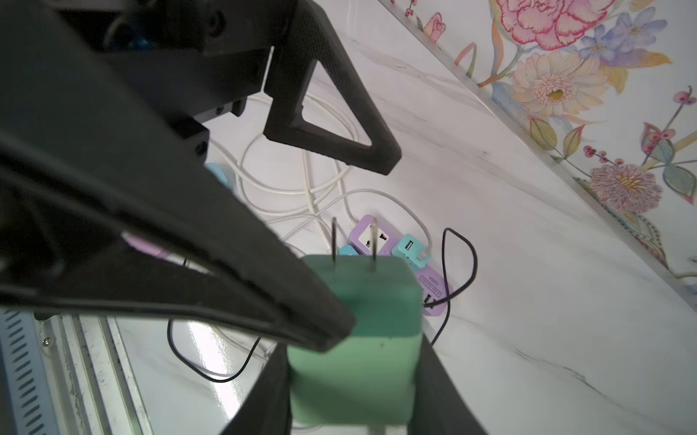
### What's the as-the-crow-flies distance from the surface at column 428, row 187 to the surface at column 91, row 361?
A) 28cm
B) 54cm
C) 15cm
B)

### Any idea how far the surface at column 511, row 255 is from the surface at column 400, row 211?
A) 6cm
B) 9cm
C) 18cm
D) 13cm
C)

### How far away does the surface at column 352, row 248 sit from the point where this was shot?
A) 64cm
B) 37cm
B)

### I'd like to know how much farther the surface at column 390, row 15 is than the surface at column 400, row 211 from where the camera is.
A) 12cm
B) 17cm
B)

